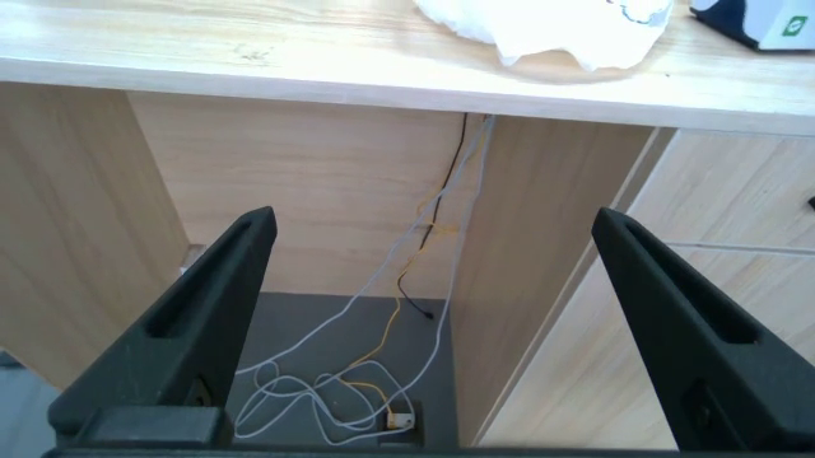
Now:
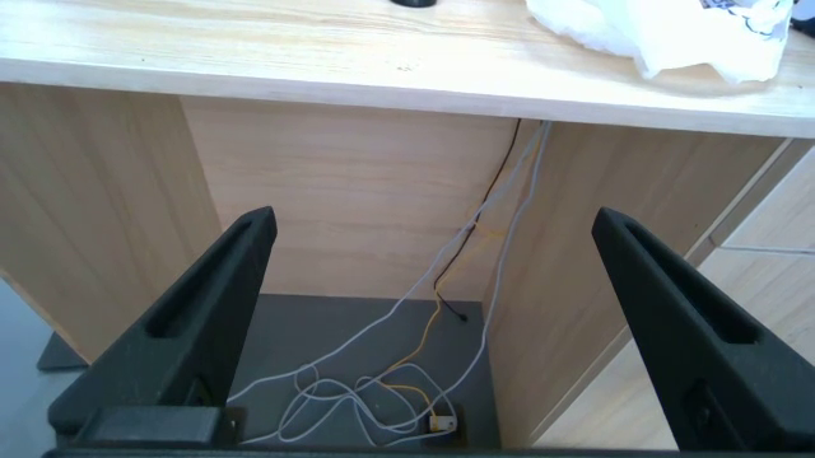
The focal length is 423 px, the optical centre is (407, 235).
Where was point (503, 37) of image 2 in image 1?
[376, 26]
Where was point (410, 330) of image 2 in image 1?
[374, 327]
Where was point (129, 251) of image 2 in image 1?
[62, 244]
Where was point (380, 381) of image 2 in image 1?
[340, 378]
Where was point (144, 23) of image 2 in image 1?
out of view
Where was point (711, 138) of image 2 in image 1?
[606, 128]
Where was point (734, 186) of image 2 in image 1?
[620, 177]
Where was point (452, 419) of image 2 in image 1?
[410, 416]
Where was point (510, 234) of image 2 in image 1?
[467, 231]
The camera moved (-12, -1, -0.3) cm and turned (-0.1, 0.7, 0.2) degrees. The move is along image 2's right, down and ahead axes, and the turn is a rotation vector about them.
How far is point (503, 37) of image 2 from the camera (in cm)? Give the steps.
Same point in image 1: (376, 26)
Lens distortion: small
Without the rotation = (376, 26) rotated by (0.1, -0.7, -0.2) degrees = (370, 25)
Shift in x = 370 - 503 = -133 px
Pixels from centre = 370 - 407 = -37 px
Depth = (focal length · move right - pixels from centre · move ahead) / shift = (423 · (-12) - (-37) · (-0.3)) / (-133) = (-5076 - 11.1) / (-133) = -5087.1 / (-133) = 38.2 cm
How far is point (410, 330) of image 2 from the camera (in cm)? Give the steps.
Same point in image 1: (374, 327)
Lens distortion: small
Without the rotation = (374, 327) rotated by (0.1, -0.7, -0.2) degrees = (369, 326)
Shift in x = 369 - 410 = -41 px
Pixels from centre = 369 - 407 = -38 px
Depth = (focal length · move right - pixels from centre · move ahead) / shift = (423 · (-12) - (-38) · (-0.3)) / (-41) = (-5076 - 11.4) / (-41) = -5087.4 / (-41) = 124.1 cm
